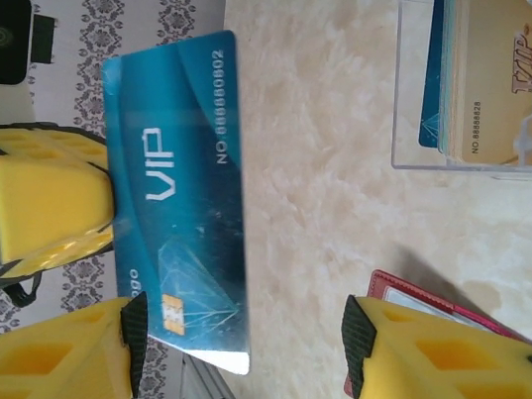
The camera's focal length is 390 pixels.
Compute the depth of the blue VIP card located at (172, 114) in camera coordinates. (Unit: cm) 10.2 cm
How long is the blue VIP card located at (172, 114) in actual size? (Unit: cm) 8.3 cm
